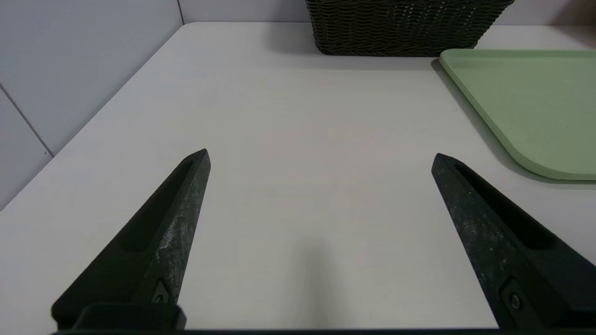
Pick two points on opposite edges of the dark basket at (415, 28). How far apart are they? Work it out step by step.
Physical size ≈ 24.1 cm
Edges: (313, 28), (488, 28)
Size in the image = 488 - 313 = 175 px
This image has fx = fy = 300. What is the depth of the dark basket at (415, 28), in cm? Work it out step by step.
Depth = focal length × physical size / size in the image = 300 × 24.1 / 175 = 41.3 cm
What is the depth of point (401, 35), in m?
0.419
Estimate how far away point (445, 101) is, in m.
0.351
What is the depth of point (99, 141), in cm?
30.1
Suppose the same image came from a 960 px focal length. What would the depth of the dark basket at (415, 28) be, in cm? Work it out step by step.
Depth = focal length × physical size / size in the image = 960 × 24.1 / 175 = 132.2 cm
